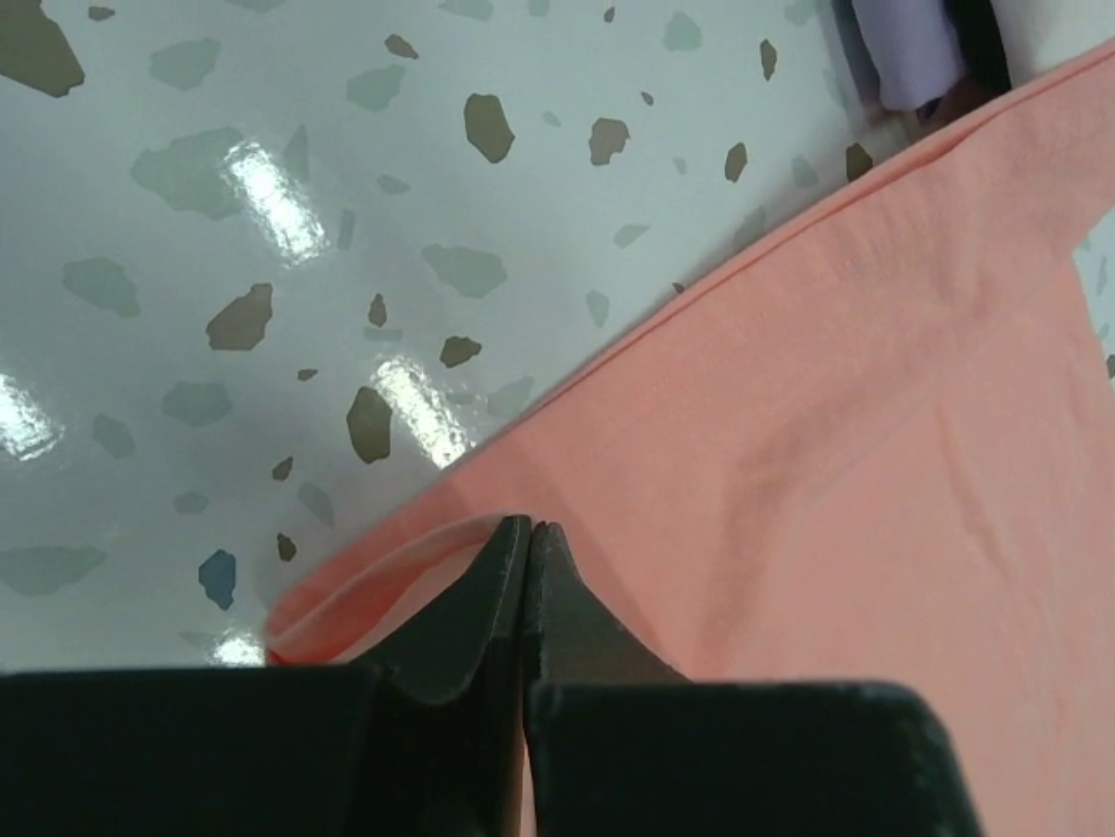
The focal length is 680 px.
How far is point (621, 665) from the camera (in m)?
0.07
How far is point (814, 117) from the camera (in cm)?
24.5
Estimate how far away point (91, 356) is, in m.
0.16
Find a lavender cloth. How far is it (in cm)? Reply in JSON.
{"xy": [912, 42], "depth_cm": 22.6}
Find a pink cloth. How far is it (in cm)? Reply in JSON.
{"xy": [838, 469], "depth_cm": 26.9}
